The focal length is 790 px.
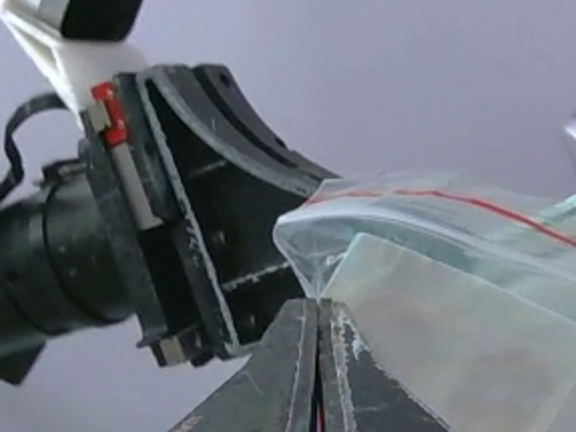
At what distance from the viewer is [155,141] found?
0.836 ft

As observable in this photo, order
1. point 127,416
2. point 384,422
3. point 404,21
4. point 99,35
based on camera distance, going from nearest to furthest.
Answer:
point 384,422
point 99,35
point 404,21
point 127,416

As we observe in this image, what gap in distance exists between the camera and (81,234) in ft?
0.898

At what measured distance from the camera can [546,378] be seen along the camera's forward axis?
166 mm

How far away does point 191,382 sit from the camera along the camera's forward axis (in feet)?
2.503

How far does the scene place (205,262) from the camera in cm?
25.7

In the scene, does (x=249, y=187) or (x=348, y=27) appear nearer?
(x=249, y=187)

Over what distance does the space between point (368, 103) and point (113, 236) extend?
16.91 inches

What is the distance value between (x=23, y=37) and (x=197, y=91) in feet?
0.195

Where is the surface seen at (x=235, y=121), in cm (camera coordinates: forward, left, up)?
(27.4, 1.8, 3.2)

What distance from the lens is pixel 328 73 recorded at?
0.647m

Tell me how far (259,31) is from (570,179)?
0.300m

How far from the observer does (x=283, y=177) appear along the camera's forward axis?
0.830ft

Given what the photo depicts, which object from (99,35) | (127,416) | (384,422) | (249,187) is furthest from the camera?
(127,416)

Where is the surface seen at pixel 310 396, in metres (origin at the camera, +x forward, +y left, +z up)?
(0.096, -0.003, -0.022)

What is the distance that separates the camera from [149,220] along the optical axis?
0.846 ft

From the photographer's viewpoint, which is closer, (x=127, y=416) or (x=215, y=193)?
(x=215, y=193)

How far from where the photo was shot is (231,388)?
0.099m

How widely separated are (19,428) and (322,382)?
0.750m

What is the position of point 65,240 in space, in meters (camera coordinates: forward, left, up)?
(0.277, 0.077, -0.008)

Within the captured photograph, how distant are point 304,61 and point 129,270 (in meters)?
0.416

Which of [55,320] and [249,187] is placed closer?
[249,187]
